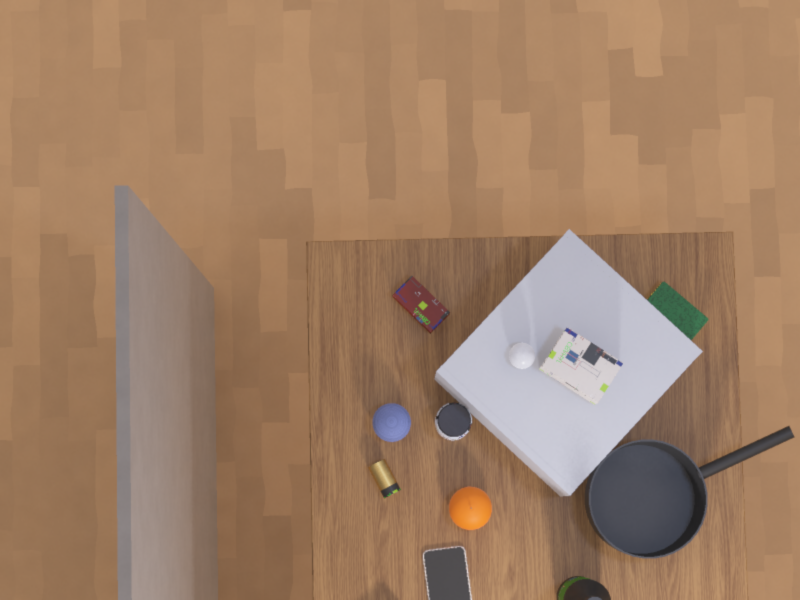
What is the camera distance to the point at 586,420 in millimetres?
3272

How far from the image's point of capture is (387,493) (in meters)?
3.425

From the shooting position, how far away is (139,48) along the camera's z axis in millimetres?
4331

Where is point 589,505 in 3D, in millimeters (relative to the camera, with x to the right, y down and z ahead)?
(318, 345, 3339)

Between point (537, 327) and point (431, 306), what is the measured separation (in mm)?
245

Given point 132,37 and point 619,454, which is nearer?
point 619,454

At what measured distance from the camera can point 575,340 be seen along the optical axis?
126.81 inches

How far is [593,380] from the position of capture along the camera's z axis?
3.214 metres

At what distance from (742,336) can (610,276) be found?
41.24 inches

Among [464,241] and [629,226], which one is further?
[629,226]

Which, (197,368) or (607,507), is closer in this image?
(607,507)

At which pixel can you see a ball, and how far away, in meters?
(522,355), 3.240 meters

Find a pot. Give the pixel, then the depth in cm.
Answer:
[657,494], 345.2 cm

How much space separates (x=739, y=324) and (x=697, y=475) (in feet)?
3.124

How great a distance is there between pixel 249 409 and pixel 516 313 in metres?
1.107

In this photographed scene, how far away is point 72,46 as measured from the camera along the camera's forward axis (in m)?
4.331

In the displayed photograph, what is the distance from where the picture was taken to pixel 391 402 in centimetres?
347.3

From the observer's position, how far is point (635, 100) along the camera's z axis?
4318 millimetres

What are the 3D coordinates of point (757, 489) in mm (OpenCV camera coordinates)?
(761, 403, 4229)
